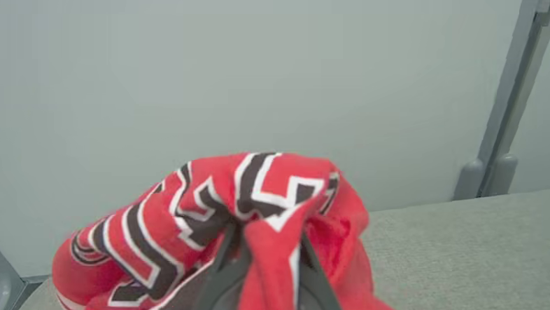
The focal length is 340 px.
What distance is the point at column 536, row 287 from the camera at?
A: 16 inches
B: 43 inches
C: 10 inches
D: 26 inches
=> C
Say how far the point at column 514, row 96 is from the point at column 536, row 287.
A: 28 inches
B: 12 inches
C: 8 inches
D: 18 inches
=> D
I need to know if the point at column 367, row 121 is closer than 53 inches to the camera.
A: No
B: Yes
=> B
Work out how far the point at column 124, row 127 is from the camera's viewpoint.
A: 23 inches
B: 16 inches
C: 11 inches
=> A
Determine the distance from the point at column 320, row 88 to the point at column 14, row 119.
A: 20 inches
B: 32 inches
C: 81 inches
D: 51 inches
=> A
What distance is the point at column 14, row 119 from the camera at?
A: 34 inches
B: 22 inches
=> B
